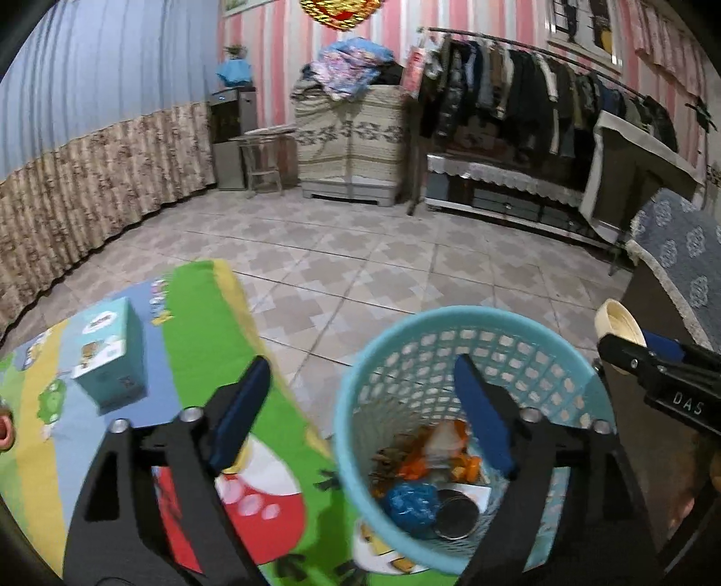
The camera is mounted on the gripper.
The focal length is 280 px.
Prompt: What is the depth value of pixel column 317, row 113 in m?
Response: 1.68 m, roughly.

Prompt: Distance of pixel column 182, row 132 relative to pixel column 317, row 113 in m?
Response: Somewhere around 1.44 m.

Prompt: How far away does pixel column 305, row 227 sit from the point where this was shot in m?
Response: Depth: 1.66 m.

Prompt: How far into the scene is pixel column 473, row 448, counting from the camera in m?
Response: I'd estimate 0.35 m.

